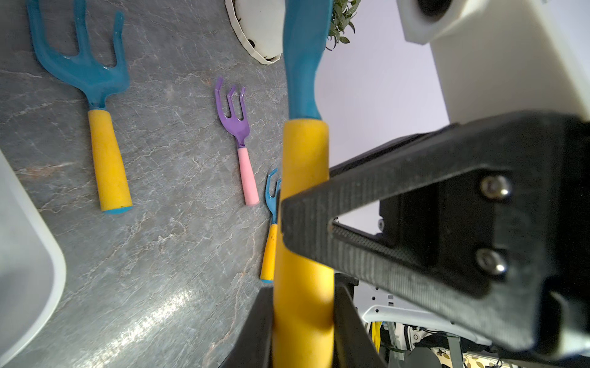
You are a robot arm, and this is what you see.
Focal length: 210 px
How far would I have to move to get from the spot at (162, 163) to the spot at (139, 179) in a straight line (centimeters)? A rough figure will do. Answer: About 3cm apart.
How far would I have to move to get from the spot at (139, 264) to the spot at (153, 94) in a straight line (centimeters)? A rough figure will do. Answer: About 20cm apart.
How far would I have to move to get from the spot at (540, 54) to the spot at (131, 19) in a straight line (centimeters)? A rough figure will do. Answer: About 39cm apart.
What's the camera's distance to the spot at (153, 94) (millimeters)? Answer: Roughly 275mm from the viewpoint.
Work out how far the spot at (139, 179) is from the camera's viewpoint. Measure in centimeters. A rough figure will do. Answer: Somewhere near 25cm.
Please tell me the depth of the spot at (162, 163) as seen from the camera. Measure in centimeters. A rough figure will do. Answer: It's roughly 27cm from the lens.
